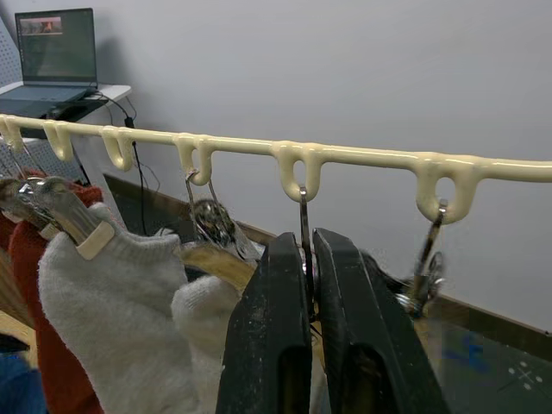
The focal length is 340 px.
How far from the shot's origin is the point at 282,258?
8.0cm

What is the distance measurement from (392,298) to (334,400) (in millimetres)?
23

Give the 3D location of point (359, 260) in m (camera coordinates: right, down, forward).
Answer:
(0.019, 0.013, 0.079)

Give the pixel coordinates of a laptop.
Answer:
[57,47]

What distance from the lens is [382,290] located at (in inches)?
2.80

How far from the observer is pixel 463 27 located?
624 millimetres

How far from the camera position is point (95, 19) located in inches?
38.96

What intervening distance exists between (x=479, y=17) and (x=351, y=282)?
2.399ft

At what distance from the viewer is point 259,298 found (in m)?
0.069

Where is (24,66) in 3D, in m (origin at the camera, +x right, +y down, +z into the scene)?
(-0.765, -0.418, 1.009)

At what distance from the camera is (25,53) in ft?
3.290

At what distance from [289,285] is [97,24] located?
3.962 ft

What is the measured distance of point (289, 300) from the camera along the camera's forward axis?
68 millimetres

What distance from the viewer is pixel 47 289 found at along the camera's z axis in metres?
0.153
